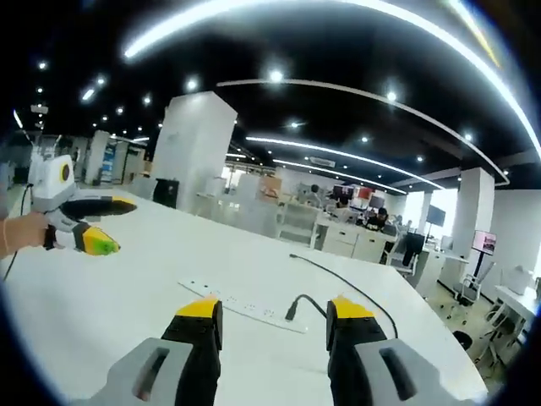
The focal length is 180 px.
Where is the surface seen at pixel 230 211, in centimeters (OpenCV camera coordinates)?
(-27.4, -2.1, 113.3)

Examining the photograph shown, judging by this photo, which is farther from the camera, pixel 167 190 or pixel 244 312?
pixel 167 190

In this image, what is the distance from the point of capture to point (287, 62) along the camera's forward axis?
1858mm

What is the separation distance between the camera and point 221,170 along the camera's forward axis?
3.388 m

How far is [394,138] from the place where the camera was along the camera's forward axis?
302.3cm

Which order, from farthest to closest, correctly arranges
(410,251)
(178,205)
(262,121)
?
1. (262,121)
2. (178,205)
3. (410,251)

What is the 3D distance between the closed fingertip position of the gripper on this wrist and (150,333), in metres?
0.252

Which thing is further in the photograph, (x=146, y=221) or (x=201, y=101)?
(x=201, y=101)

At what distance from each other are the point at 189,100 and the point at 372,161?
464.4cm

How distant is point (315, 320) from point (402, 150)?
4.664m

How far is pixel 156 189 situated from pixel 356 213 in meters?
3.379

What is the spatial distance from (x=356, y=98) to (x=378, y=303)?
3096 millimetres

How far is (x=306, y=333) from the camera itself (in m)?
0.284

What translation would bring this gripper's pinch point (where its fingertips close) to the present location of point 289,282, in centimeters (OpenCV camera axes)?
(3.7, 14.2, 36.6)

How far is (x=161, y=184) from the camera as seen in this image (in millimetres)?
2238

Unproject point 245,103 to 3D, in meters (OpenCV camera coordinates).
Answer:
(-0.603, -2.447, 3.379)

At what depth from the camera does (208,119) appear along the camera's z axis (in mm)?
2534

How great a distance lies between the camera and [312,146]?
4593mm

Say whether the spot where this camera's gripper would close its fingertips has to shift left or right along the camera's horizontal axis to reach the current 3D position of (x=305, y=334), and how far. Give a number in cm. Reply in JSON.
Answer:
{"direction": "right", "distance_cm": 5.1}

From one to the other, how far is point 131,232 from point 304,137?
16.254 feet

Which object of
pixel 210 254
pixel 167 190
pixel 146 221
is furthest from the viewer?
pixel 167 190

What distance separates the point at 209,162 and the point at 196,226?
95.24 inches

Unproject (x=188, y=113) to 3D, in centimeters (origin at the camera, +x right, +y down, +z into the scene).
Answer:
(-143.4, -170.3, 243.4)

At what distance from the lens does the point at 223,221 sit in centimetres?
111.0

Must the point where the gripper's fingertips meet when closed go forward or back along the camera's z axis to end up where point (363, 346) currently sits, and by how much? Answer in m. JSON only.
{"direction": "back", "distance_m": 0.079}

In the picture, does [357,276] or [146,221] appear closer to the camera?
[357,276]

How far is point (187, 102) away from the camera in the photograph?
7.961 feet
